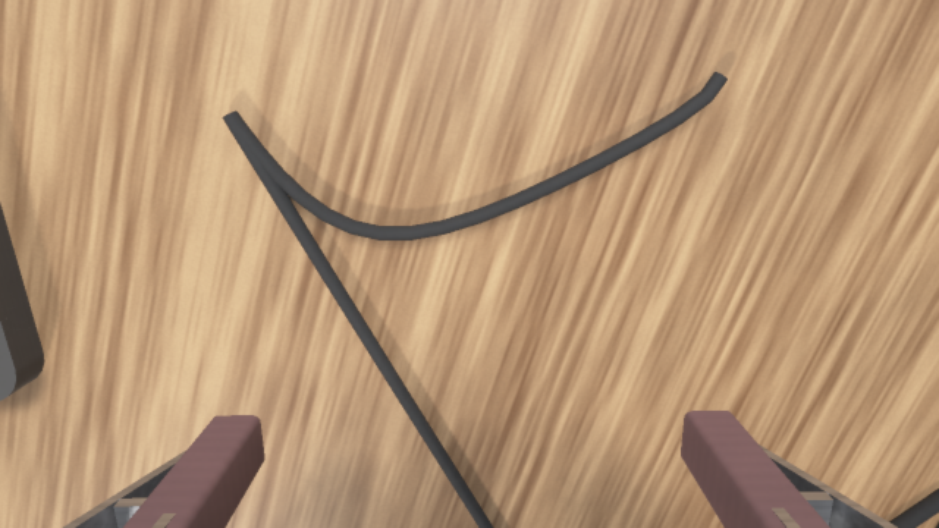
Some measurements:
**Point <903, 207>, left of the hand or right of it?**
Right.

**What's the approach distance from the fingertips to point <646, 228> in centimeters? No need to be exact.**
Approx. 8 cm.

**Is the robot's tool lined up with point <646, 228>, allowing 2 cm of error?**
No.

